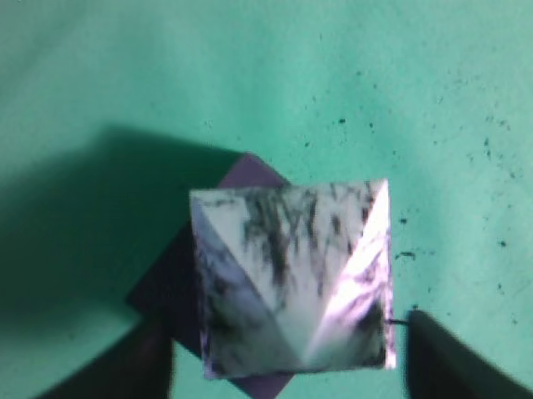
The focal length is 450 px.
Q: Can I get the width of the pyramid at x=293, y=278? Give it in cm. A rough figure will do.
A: 5
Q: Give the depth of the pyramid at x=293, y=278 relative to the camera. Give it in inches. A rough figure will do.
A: 5
